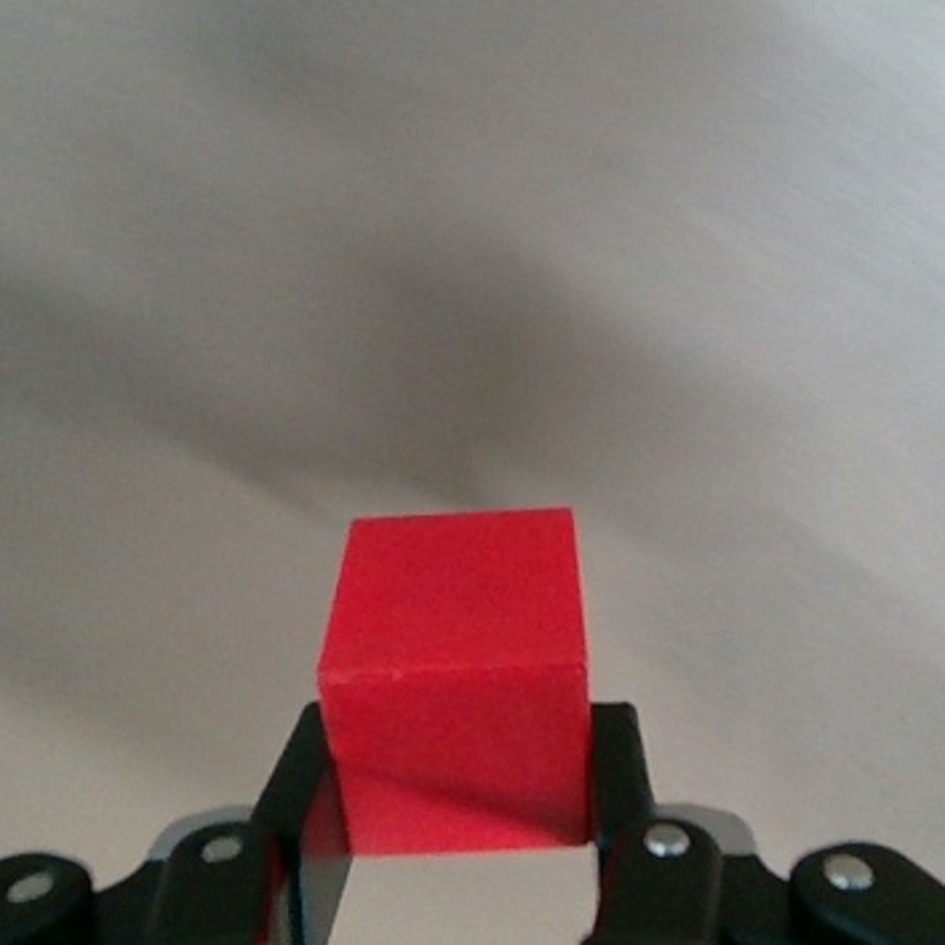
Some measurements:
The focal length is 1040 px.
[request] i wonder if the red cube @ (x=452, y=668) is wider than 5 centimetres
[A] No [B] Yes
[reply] A
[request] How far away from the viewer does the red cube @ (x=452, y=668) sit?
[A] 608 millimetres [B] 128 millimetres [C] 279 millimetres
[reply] B
